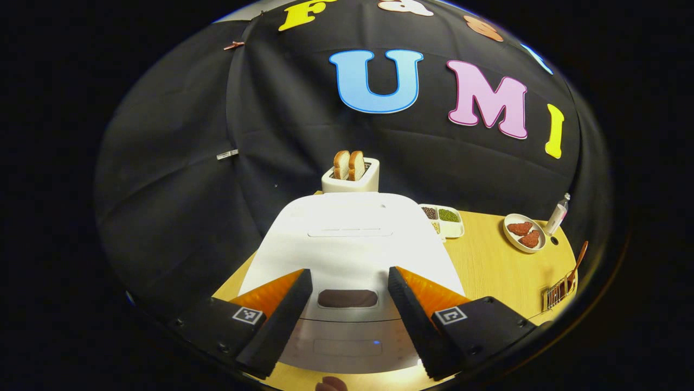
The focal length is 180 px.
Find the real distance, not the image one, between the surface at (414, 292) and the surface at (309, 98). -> About 66.9 cm apart.
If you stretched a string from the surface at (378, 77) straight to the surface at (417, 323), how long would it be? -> That's roughly 64.3 cm.
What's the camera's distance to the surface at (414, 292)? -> I'd say 10.3 cm.
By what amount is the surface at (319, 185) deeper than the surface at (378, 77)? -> Looks like 27.9 cm.
